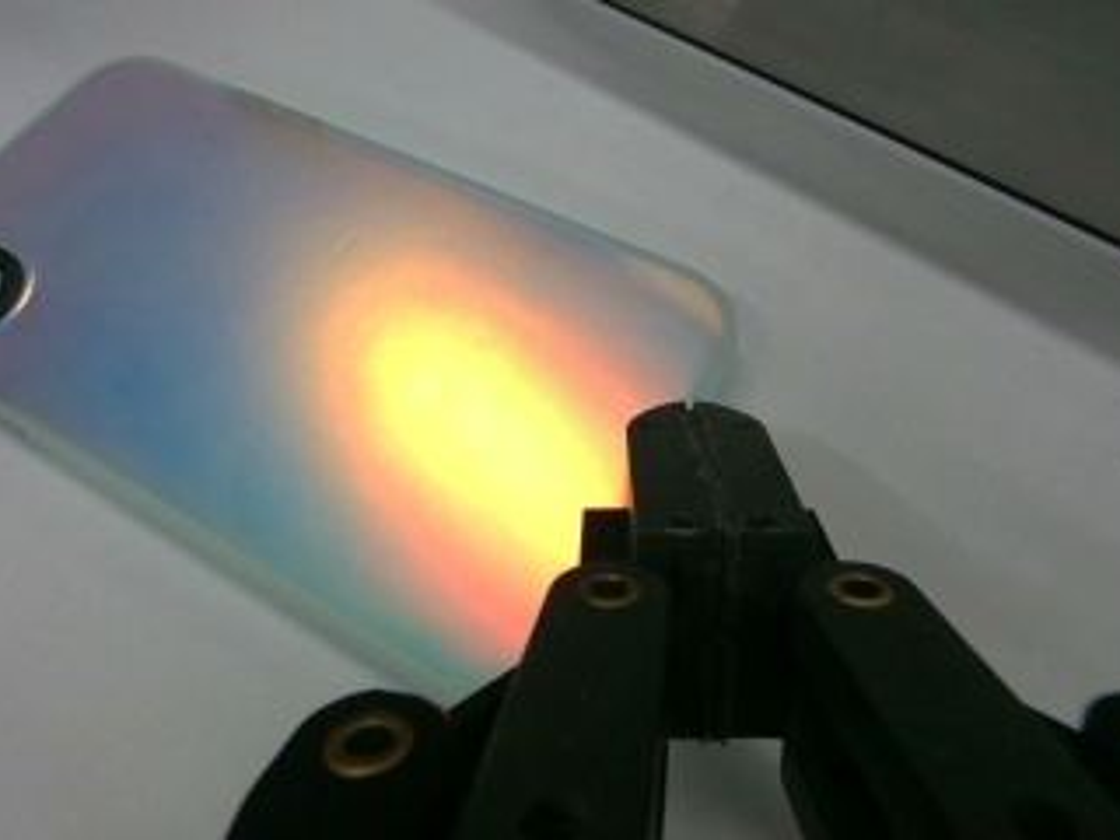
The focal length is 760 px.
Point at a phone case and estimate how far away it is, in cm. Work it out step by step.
Pixel: (330, 355)
Endpoints: (165, 526), (404, 156)
Apparent span = √((404 - 165)² + (526 - 156)²) = 440 px
Physical span ≈ 8.3 cm
Distance from the camera = focal length · physical span / apparent span = 760 · 8.3 / 440 = 14.3 cm
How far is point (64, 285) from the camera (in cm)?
14.6
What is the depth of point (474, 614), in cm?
11.0
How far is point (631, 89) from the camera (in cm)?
16.0
